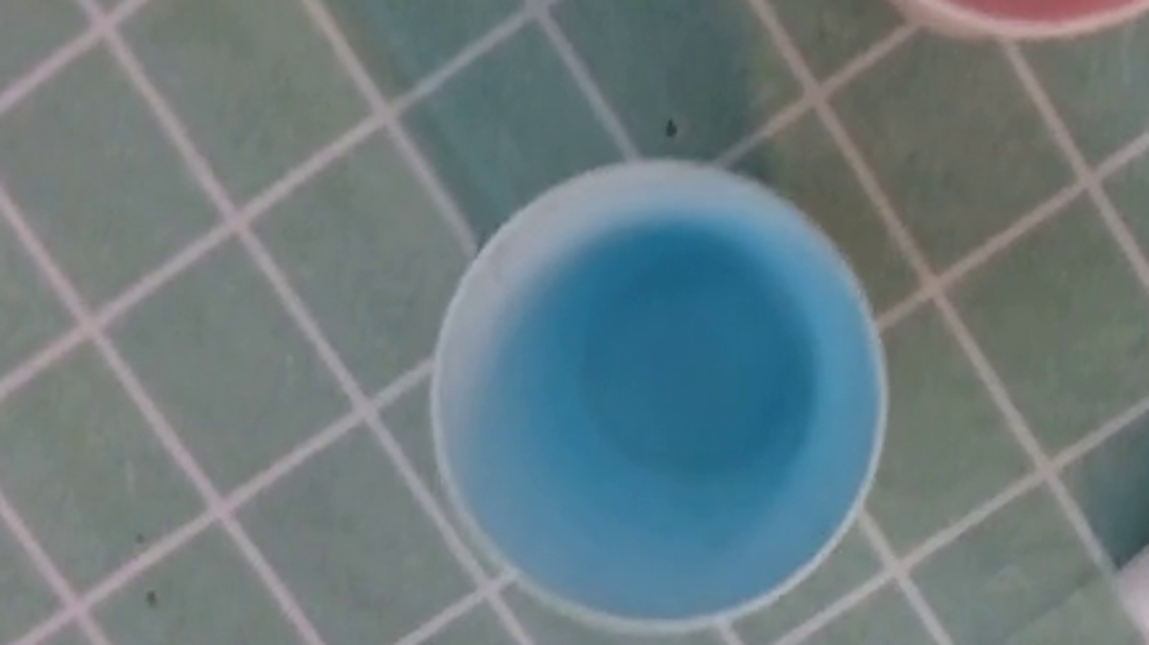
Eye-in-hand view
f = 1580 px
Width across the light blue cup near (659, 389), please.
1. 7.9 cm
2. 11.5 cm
1. 7.9 cm
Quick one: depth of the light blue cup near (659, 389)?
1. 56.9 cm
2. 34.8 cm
2. 34.8 cm
